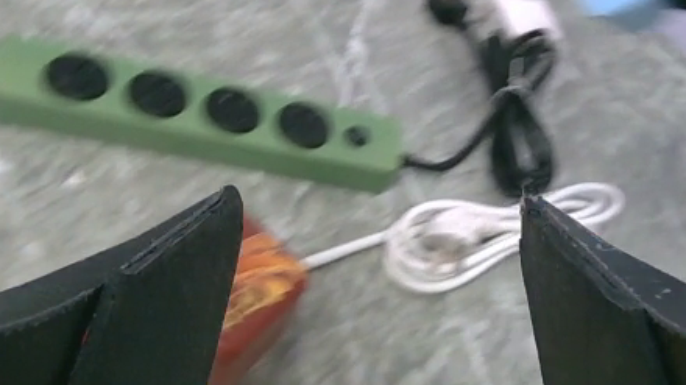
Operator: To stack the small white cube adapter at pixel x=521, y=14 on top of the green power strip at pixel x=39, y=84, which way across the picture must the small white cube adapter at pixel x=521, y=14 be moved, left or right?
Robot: left
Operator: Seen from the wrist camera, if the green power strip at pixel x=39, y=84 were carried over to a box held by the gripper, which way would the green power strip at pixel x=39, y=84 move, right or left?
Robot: right
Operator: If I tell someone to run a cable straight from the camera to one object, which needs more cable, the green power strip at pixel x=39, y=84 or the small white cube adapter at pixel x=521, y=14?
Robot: the small white cube adapter
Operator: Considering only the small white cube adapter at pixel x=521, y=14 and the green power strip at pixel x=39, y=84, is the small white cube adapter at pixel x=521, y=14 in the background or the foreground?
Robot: the background
